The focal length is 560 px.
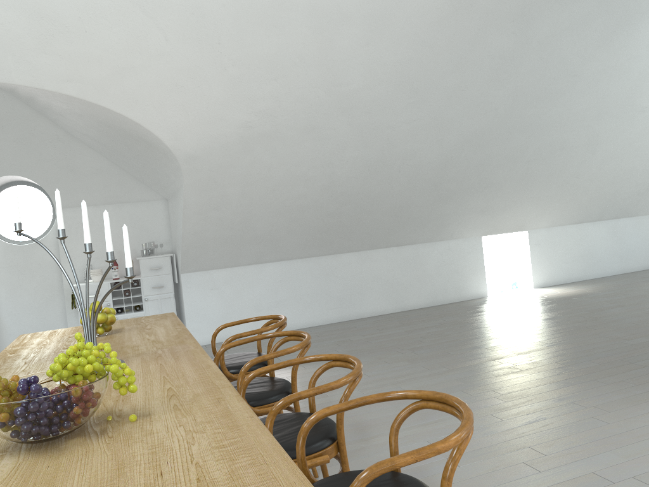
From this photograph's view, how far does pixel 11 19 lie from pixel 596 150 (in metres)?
6.74

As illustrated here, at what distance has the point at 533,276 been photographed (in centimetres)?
866

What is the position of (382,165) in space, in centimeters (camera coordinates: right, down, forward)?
(65, -69, 632)

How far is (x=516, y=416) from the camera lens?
11.6ft

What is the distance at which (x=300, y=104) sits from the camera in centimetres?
524

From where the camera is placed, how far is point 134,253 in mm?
7364

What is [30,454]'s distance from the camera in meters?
1.49

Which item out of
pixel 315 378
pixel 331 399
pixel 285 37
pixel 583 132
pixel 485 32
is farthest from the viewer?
pixel 583 132

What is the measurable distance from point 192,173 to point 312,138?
4.06 ft

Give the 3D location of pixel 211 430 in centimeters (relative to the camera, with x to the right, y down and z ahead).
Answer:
(-31, 56, 154)

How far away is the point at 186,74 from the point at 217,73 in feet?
0.85

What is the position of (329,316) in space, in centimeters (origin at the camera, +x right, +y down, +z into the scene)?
(7, 119, 750)

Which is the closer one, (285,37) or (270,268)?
(285,37)

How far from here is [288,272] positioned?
7.32 meters

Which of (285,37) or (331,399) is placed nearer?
(331,399)

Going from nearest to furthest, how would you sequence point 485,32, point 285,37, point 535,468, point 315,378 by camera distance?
point 315,378
point 535,468
point 285,37
point 485,32

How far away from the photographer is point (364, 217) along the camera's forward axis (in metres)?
7.04

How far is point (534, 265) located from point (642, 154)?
2.16 meters

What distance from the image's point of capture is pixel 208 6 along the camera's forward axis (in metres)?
4.19

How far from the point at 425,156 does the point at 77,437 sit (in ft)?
17.6

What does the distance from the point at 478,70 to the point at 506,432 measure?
3.60 meters

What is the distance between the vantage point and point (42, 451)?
4.95 ft

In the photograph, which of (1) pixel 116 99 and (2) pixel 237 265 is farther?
(2) pixel 237 265
